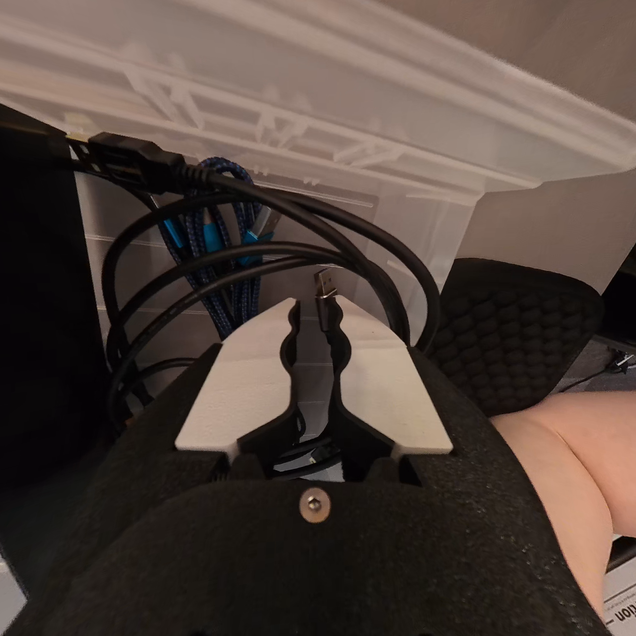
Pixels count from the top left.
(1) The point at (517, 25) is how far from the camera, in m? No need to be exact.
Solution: 0.12m.
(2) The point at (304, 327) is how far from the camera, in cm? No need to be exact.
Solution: 17cm.
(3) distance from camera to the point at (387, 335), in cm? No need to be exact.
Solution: 10cm.
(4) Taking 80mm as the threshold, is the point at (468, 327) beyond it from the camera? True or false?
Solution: True.
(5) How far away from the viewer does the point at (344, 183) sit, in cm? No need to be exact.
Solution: 13cm.
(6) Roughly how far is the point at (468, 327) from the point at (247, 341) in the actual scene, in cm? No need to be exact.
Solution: 15cm.
